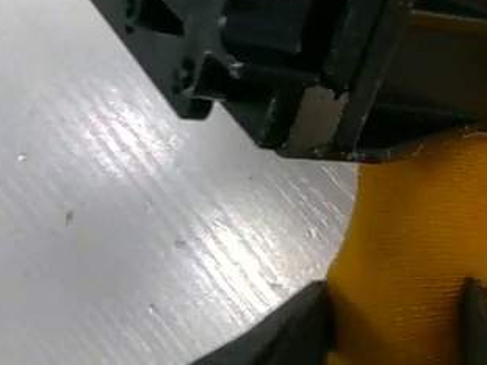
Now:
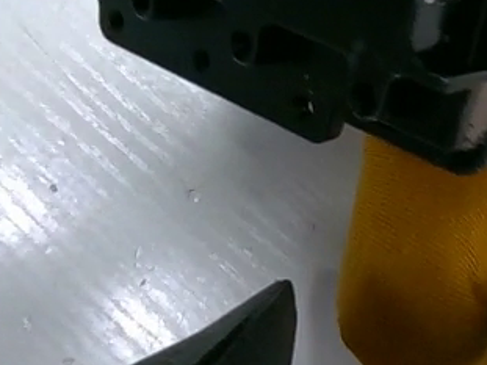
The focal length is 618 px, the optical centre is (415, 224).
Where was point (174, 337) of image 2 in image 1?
[274, 231]
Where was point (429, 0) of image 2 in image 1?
moved
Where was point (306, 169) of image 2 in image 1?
hidden
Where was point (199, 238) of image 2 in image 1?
hidden
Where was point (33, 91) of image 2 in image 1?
out of view
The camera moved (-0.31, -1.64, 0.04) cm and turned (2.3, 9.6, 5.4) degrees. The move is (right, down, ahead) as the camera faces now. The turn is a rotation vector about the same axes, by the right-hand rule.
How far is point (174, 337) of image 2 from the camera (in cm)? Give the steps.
Same point in image 1: (274, 231)
Lens distortion: small
Corrected for the turn = (274, 231) rotated by (-2.3, -9.6, -5.4) degrees = (162, 276)
Parallax in y = 276 - 337 = -61 px
Pixels from centre = 276 - 224 = 52 px
Depth = (focal length × move down - pixels from centre × move ahead) / parallax = (618 × (-1.64) - 52 × 0.04) / (-61) = (-1013.52 - 2.08) / (-61) = -1015.6 / (-61) = 16.6 cm
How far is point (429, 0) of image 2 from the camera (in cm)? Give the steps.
Same point in image 1: it moved, so can't triangulate
Depth ≈ 6.7 cm
